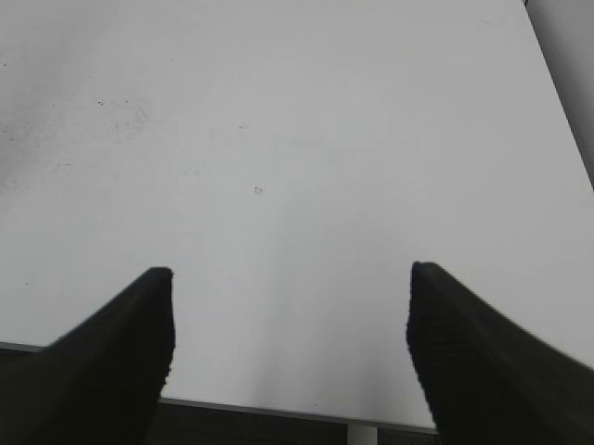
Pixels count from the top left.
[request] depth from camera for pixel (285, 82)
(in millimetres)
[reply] 491mm
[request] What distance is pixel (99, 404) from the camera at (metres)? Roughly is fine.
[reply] 0.08m
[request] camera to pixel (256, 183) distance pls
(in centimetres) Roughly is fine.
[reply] 41cm
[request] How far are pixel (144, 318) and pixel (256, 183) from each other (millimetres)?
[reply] 317mm
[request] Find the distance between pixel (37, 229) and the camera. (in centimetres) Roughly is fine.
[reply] 37cm
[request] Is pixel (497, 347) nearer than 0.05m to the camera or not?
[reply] No
